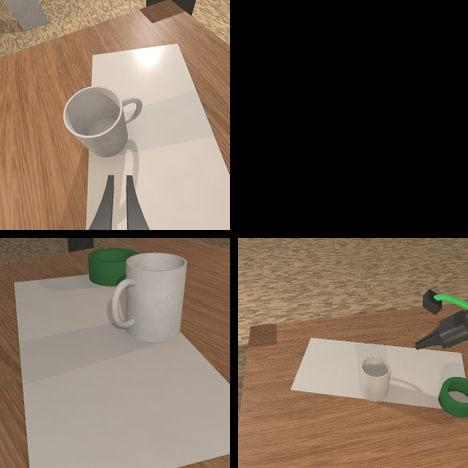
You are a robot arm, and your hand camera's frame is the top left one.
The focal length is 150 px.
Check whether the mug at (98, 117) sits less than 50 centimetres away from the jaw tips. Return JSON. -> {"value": true}
